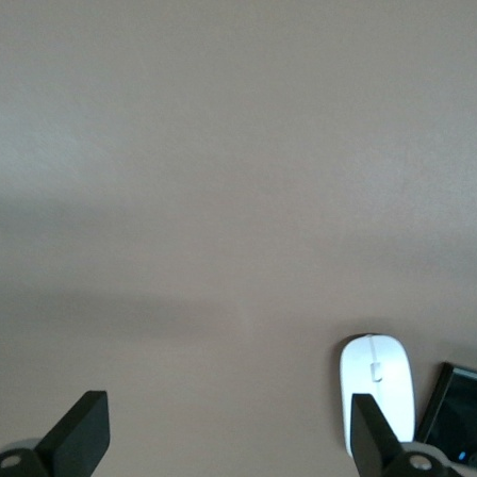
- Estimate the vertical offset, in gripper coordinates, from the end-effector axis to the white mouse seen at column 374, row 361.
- down 33 millimetres
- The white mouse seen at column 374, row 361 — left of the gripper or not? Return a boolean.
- false
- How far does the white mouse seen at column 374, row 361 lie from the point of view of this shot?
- 328 millimetres
